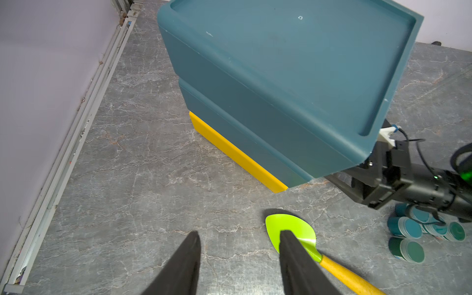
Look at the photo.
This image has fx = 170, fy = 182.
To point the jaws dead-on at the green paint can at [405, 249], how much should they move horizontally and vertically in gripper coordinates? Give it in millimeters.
Go 288 mm right and 188 mm down.
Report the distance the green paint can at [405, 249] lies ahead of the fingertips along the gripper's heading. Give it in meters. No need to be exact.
Around 0.11 m to go.
